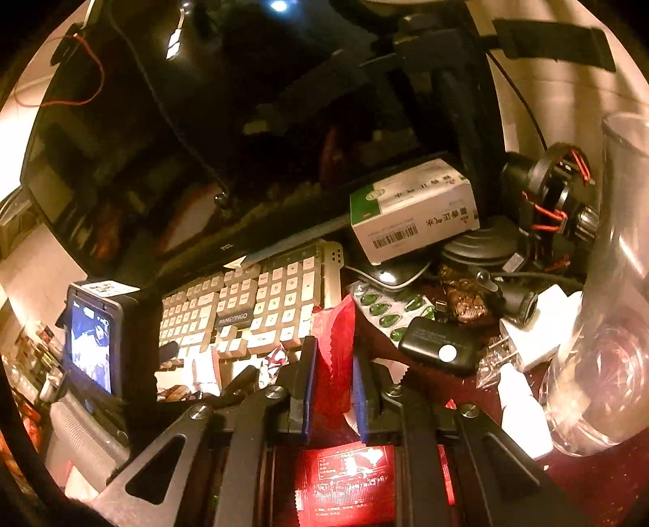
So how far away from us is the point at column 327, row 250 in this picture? 26.8 centimetres
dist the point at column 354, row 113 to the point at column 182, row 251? 27.7 centimetres
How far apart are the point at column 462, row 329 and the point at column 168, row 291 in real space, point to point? 41.9 centimetres
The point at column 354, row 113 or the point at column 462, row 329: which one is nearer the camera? the point at column 462, row 329
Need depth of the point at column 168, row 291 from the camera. 35.7 centimetres
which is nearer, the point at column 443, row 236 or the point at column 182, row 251 the point at column 443, row 236
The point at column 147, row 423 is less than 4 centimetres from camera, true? no
